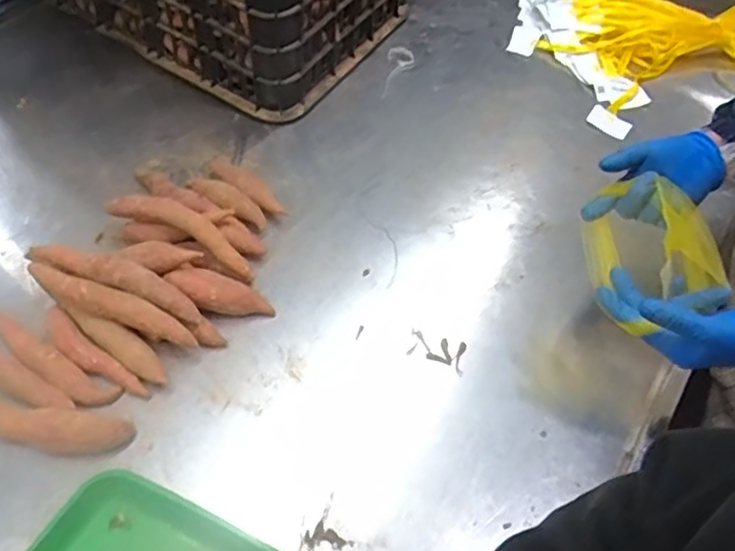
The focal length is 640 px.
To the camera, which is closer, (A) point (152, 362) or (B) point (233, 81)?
(A) point (152, 362)

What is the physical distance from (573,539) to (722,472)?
0.279 feet

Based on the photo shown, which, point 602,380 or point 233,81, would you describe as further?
point 233,81

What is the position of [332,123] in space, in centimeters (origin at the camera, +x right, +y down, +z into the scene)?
(-4.9, -21.2, 89.5)

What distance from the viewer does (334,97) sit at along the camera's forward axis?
917mm

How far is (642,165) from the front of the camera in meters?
0.681

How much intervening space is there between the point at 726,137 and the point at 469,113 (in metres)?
0.365

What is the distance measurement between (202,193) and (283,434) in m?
0.319

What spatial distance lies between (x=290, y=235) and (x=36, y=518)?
1.283ft

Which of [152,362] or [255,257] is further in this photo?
[255,257]

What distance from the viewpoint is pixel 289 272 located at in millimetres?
758

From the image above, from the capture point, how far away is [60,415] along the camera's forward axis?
2.019 ft

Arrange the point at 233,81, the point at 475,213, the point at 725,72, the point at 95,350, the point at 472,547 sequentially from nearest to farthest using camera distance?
the point at 472,547
the point at 95,350
the point at 475,213
the point at 233,81
the point at 725,72

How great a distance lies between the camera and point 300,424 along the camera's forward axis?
652 millimetres

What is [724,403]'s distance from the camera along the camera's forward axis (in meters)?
0.719

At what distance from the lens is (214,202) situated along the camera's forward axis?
2.552ft

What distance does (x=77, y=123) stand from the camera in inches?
34.78

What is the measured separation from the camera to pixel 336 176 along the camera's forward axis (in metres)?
0.845

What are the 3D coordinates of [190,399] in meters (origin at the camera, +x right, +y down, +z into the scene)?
(-0.181, 0.127, 0.662)

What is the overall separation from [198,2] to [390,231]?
14.84 inches

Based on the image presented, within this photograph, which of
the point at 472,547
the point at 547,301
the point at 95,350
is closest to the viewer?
the point at 472,547

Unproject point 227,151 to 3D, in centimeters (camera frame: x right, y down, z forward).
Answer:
(-18.7, -16.6, 86.3)

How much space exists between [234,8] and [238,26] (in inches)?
0.89
